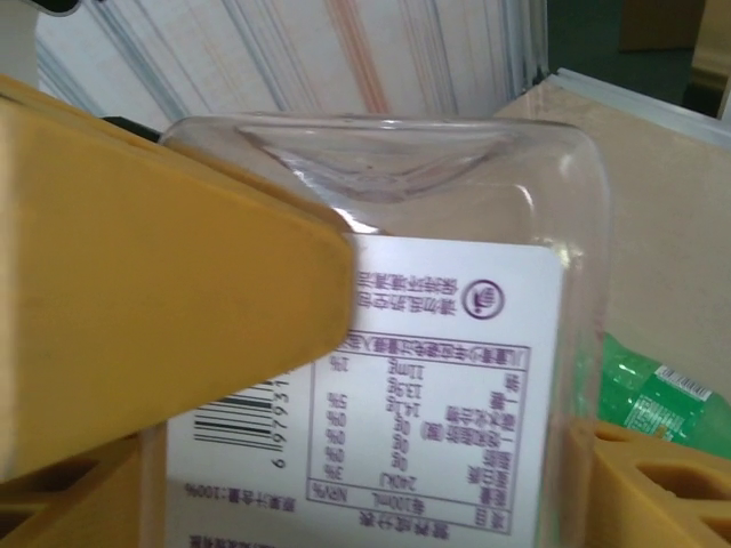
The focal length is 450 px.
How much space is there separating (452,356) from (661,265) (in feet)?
1.455

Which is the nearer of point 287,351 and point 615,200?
point 287,351

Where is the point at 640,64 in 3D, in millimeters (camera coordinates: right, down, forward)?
(1095, -817, 1759)

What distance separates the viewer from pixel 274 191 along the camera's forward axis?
5.8cm

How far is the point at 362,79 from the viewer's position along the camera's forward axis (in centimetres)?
57.9

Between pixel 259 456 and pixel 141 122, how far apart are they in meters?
0.513

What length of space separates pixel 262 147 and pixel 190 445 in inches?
1.75

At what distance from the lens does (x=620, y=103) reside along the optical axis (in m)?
0.563

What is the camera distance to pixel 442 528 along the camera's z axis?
61 mm

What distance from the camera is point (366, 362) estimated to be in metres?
0.061

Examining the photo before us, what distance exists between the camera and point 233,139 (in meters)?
0.063

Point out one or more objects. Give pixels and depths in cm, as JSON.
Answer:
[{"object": "labelled bottle", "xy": [457, 217], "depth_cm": 5.5}]

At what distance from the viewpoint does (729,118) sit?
1.803 ft

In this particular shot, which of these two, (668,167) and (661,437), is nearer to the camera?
(661,437)

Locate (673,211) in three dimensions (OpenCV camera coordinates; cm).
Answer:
(30.9, -5.9, 44.4)

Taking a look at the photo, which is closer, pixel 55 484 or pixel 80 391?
pixel 80 391

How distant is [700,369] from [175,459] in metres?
0.412

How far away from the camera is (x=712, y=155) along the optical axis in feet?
1.542
